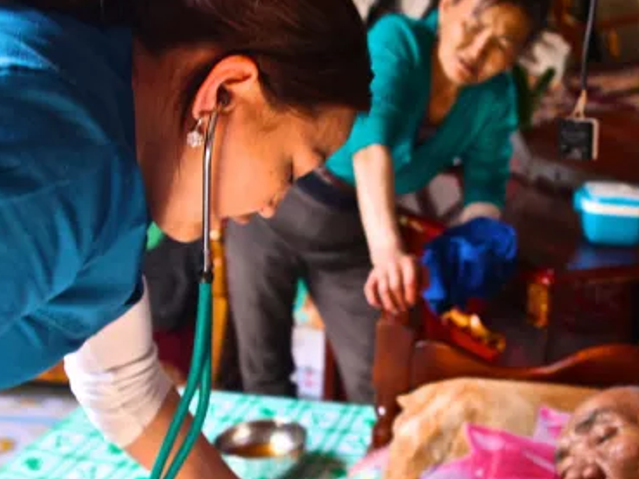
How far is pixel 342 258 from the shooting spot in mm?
1687

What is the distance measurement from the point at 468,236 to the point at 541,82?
88cm

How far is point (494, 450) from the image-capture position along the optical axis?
115 cm

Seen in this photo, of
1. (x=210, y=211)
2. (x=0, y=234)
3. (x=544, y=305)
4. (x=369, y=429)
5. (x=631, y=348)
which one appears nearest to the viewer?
(x=0, y=234)

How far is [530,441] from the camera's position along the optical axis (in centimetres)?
116

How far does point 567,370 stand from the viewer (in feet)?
4.07

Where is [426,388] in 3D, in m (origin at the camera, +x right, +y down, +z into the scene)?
(0.18, 0.25, 1.24)

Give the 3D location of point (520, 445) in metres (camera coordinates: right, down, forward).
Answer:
(0.31, 0.32, 1.15)

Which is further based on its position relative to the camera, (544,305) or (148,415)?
(544,305)

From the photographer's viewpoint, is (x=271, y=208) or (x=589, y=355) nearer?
(x=271, y=208)

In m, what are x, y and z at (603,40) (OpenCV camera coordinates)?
(0.78, -0.55, 2.00)

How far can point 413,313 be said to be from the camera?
122cm

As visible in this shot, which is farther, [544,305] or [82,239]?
[544,305]

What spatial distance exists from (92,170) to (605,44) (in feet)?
6.09

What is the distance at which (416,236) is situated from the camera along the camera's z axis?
205 cm

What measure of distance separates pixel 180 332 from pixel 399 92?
3.50 ft

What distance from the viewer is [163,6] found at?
1.81ft

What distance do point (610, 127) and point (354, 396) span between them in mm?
1028

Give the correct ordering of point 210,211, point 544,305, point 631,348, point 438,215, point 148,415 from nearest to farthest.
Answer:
point 210,211 < point 148,415 < point 631,348 < point 544,305 < point 438,215

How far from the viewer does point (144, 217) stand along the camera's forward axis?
58 cm

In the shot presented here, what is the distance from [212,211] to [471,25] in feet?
2.85

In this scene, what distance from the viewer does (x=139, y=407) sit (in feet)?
2.61

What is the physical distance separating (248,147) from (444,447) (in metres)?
0.76
